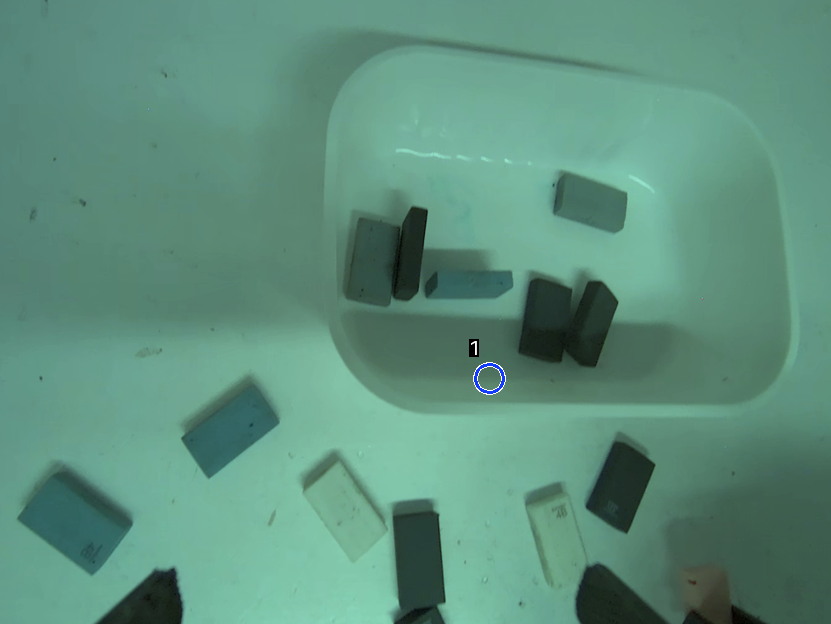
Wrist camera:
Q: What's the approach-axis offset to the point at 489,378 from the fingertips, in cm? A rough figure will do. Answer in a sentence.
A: The approach-axis offset between the TCP and the point at 489,378 is 15 cm.
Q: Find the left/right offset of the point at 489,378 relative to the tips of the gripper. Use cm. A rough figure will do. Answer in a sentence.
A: I need to move sideways to line up with the point at 489,378, and the move is 7 cm right.
